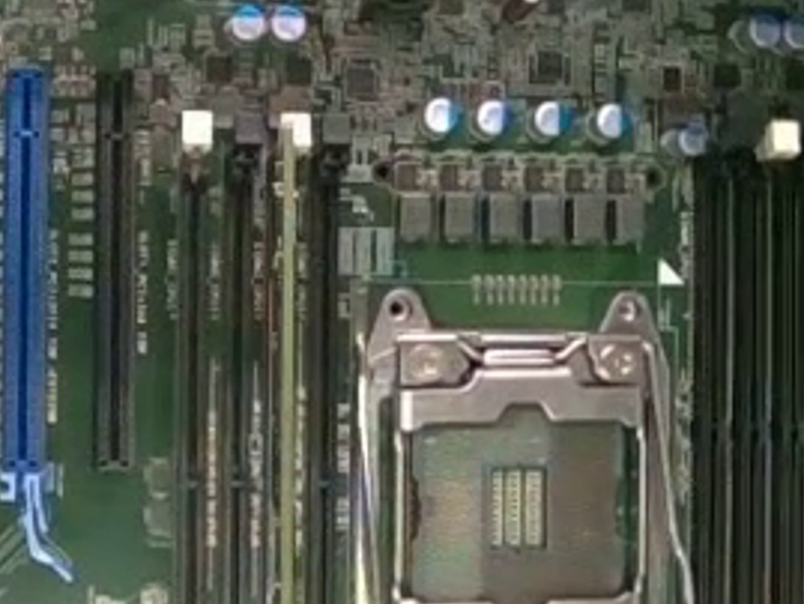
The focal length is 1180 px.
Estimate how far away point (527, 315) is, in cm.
28.4
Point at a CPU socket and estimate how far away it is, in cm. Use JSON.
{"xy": [518, 536], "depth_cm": 28.0}
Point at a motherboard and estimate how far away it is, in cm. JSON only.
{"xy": [73, 321], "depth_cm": 27.5}
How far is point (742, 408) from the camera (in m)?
0.283
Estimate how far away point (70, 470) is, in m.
0.275
